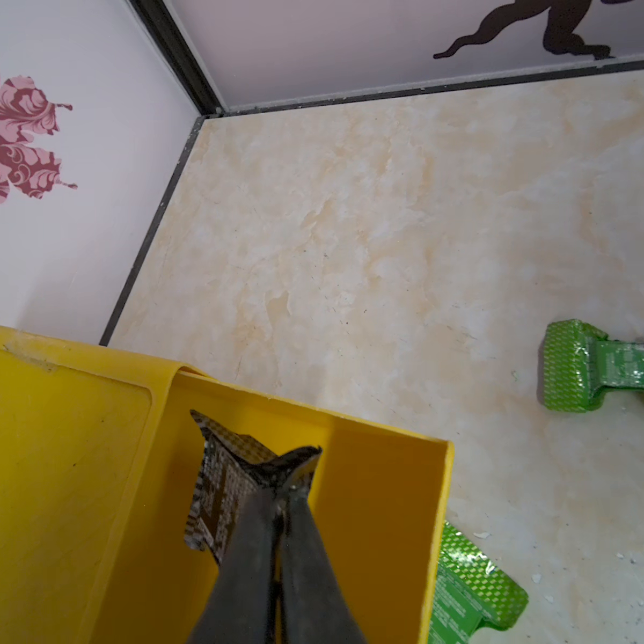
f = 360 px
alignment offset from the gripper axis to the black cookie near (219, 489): left: 14 millimetres, then up: 3 millimetres
